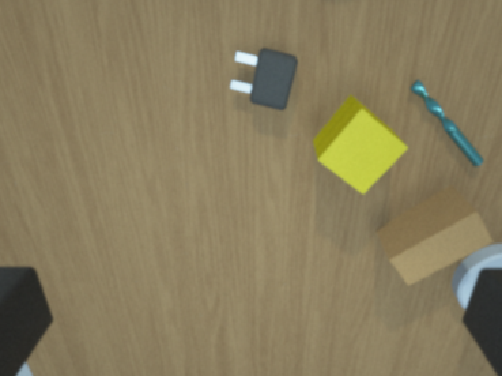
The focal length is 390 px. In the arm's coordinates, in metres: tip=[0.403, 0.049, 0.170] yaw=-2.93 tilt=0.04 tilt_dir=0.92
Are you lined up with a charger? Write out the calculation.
Charger: pixel (268, 78)
Going straight down, the gripper lands at: (268, 86)
Offset right in the image ≈ -0.001 m
Offset up in the image ≈ 0.006 m
Image right, in the arm's axes = (cos(yaw), sin(yaw)) = (cos(-2.93), sin(-2.93)) = (-0.978, -0.210)
Image up, in the arm's axes = (-sin(yaw), cos(yaw)) = (0.210, -0.978)
Move = offset right · image right + offset up · image up = -0.001 · (-0.978, -0.210) + 0.006 · (0.210, -0.978) = (0.002, -0.006) m
Target = tip + move = (0.403, 0.049) + (0.002, -0.006) = (0.405, 0.043) m
Length of the move = √(0.002² + (-0.006)²) = 0.006 m
Lined up (within 0.02 m)? 0.006 < 0.02, so yes
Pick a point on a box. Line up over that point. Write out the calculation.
Box: pixel (433, 235)
Going straight down, the gripper lands at: (268, 86)
Offset right in the image ≈ 0.149 m
Offset up in the image ≈ -0.117 m
Image right, in the arm's axes = (cos(yaw), sin(yaw)) = (cos(-2.93), sin(-2.93)) = (-0.978, -0.210)
Image up, in the arm's axes = (-sin(yaw), cos(yaw)) = (0.210, -0.978)
Move = offset right · image right + offset up · image up = 0.149 · (-0.978, -0.210) + (-0.117) · (0.210, -0.978) = (-0.170, 0.083) m
Target = tip + move = (0.403, 0.049) + (-0.170, 0.083) = (0.233, 0.132) m
Length of the move = √((-0.170)² + 0.083²) = 0.189 m
Lined up already (within 0.02 m)? 0.189 ≥ 0.02, so no
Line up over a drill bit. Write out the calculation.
Drill bit: pixel (448, 126)
Going straight down, the gripper lands at: (268, 86)
Offset right in the image ≈ 0.160 m
Offset up in the image ≈ -0.033 m
Image right, in the arm's axes = (cos(yaw), sin(yaw)) = (cos(-2.93), sin(-2.93)) = (-0.978, -0.210)
Image up, in the arm's axes = (-sin(yaw), cos(yaw)) = (0.210, -0.978)
Move = offset right · image right + offset up · image up = 0.160 · (-0.978, -0.210) + (-0.033) · (0.210, -0.978) = (-0.163, -0.001) m
Target = tip + move = (0.403, 0.049) + (-0.163, -0.001) = (0.240, 0.048) m
Length of the move = √((-0.163)² + (-0.001)²) = 0.163 m
Lined up already (within 0.02 m)? 0.163 ≥ 0.02, so no
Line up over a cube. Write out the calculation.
Cube: pixel (357, 145)
Going straight down, the gripper lands at: (268, 86)
Offset right in the image ≈ 0.072 m
Offset up in the image ≈ -0.038 m
Image right, in the arm's axes = (cos(yaw), sin(yaw)) = (cos(-2.93), sin(-2.93)) = (-0.978, -0.210)
Image up, in the arm's axes = (-sin(yaw), cos(yaw)) = (0.210, -0.978)
Move = offset right · image right + offset up · image up = 0.072 · (-0.978, -0.210) + (-0.038) · (0.210, -0.978) = (-0.078, 0.022) m
Target = tip + move = (0.403, 0.049) + (-0.078, 0.022) = (0.325, 0.071) m
Length of the move = √((-0.078)² + 0.022²) = 0.081 m
Lined up already (within 0.02 m)? 0.081 ≥ 0.02, so no
